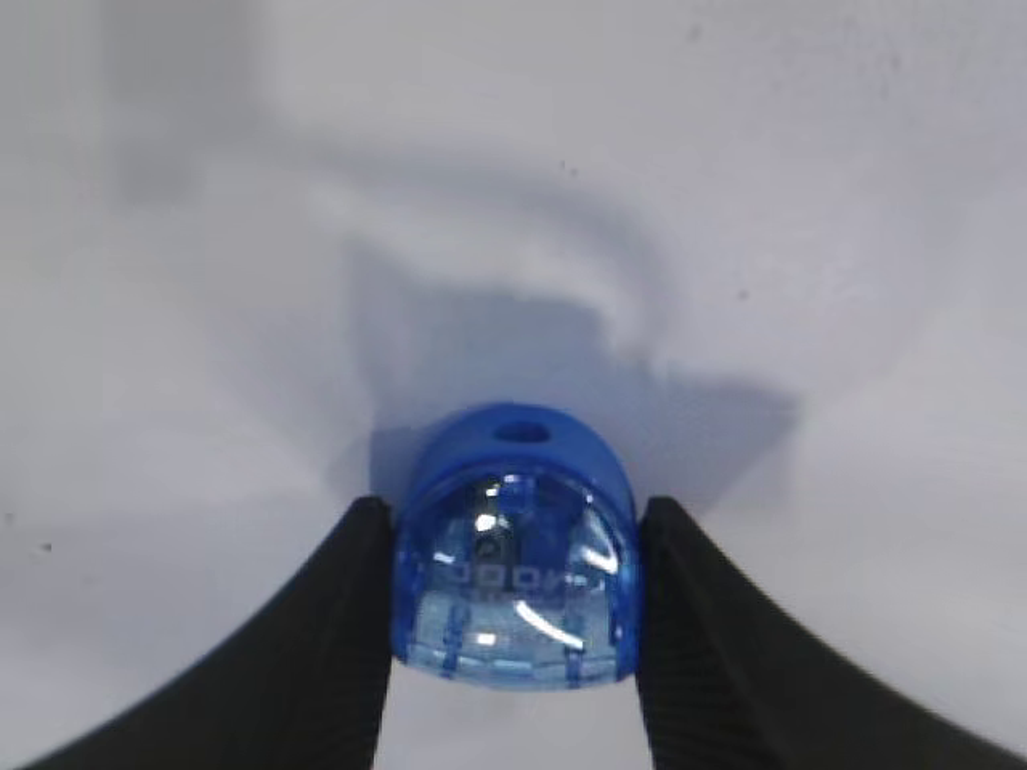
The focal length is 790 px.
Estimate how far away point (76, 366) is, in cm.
11.6
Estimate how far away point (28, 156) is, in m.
0.107
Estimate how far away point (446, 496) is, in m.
0.104
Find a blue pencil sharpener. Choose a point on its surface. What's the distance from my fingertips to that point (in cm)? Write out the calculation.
Where the fingertips would meet: at (508, 519), depth ≈ 12.1 cm
Blue pencil sharpener: at (517, 554), depth ≈ 10.4 cm
Ahead = object depth − fingertip depth = 10.4 − 12.1 = -1.7 cm
Right of the fingertips ≈ 0.1 cm
Down from the fingertips ≈ 0.1 cm
Distance = √(ahead² + right² + down²) = √((-1.7)² + 0.1² + 0.1²) = 1.7 cm
